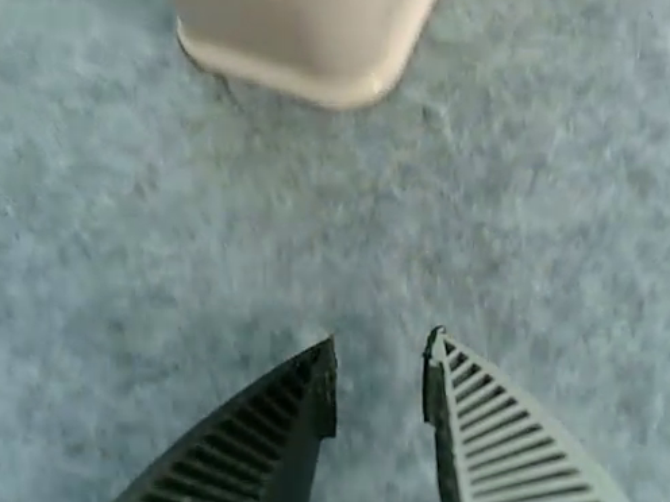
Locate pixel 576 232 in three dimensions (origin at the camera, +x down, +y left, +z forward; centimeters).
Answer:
(-0.4, -5.7, 14.1)

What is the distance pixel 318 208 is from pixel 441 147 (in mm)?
35

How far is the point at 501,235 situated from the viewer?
0.473 ft

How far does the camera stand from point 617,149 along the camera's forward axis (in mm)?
145

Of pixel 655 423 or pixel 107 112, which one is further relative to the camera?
pixel 107 112

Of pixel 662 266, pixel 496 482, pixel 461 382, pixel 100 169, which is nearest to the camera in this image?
pixel 496 482

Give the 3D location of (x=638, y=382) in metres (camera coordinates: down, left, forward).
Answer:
(0.029, -0.066, 0.129)

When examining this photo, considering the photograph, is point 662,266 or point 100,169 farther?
point 100,169

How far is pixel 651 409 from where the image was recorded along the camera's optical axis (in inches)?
5.00

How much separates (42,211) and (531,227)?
0.129 m

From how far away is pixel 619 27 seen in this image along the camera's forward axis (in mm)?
153

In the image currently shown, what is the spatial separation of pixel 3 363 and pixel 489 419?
4.95 inches

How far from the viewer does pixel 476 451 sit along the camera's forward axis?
0.299 ft

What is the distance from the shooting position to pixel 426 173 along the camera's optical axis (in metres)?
0.153

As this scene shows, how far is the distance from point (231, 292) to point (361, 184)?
1.67 inches

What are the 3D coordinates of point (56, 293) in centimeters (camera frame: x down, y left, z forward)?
(1.1, 7.2, 16.3)

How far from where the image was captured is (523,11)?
160mm

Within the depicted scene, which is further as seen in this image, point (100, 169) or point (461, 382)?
point (100, 169)

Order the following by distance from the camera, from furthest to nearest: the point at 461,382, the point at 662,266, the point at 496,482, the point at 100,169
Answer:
the point at 100,169
the point at 662,266
the point at 461,382
the point at 496,482

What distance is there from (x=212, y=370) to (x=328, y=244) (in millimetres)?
41

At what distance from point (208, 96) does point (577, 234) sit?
0.341ft

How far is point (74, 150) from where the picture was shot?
0.574 ft

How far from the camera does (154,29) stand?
18.2 centimetres
